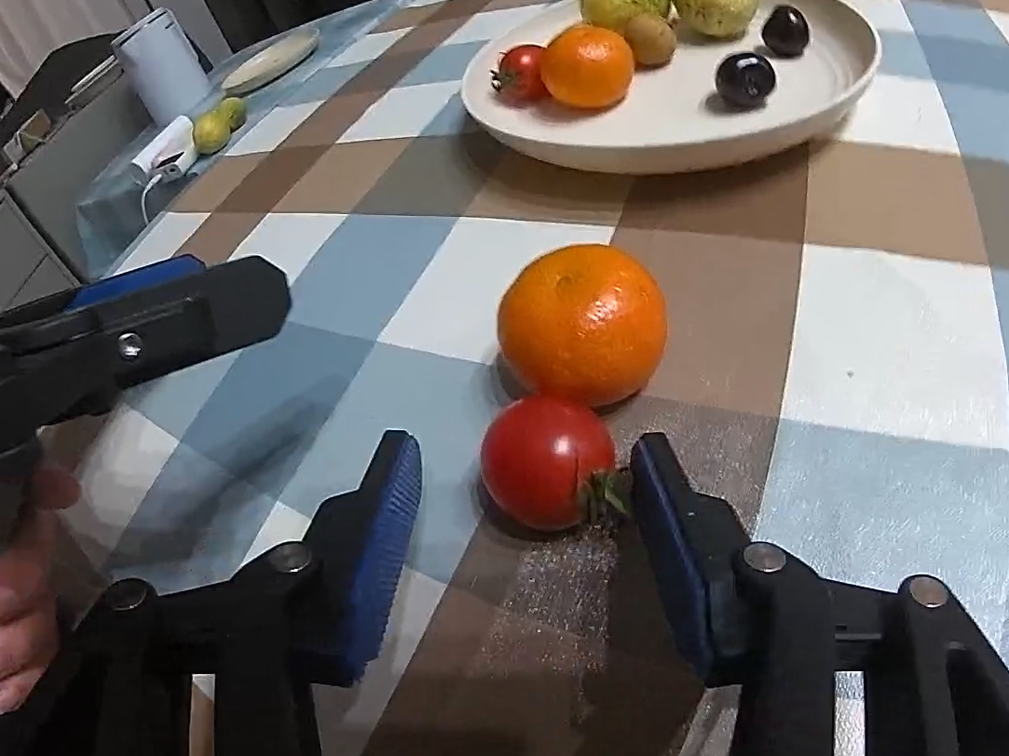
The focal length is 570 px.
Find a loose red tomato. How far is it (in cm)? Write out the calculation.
Position in the image: (546, 475)
Endpoints: (506, 518), (579, 404)
Apparent size = sqrt((579 - 506)**2 + (518 - 404)**2) = 135 px
True size ~ 3.0 cm
Distance from the camera = focal length * true size / apparent size = 570 * 3.0 / 135 = 12.7 cm
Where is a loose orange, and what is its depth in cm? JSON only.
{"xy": [582, 324], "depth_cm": 12.9}
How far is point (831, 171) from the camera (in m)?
0.19
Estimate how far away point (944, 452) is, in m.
0.11
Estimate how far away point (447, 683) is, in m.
0.11
